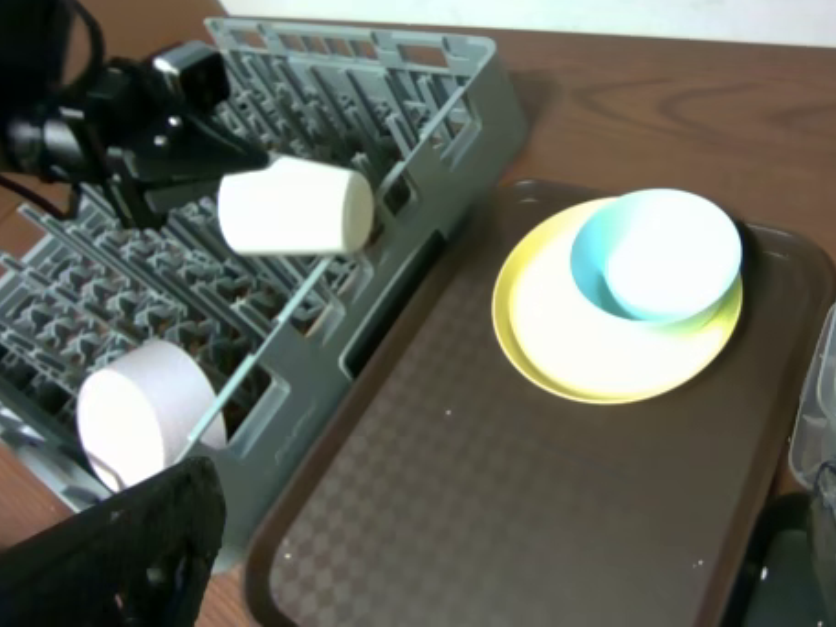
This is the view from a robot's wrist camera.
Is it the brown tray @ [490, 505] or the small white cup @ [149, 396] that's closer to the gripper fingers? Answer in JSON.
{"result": "brown tray"}
